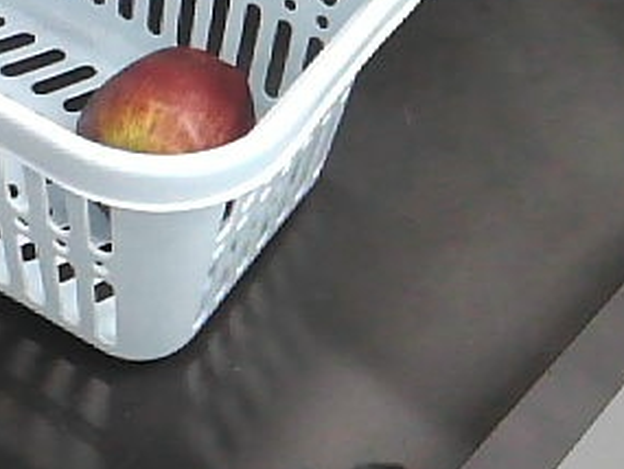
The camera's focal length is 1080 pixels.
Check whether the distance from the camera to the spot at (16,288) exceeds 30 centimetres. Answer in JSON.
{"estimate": true}
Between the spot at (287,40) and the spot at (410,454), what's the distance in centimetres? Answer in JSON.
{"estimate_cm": 19.7}
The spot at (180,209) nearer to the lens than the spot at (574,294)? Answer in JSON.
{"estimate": true}
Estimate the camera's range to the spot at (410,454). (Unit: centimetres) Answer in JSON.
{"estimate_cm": 44.7}
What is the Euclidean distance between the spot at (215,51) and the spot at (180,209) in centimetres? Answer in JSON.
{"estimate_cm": 23.8}
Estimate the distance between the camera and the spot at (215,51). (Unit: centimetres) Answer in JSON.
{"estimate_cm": 54.7}
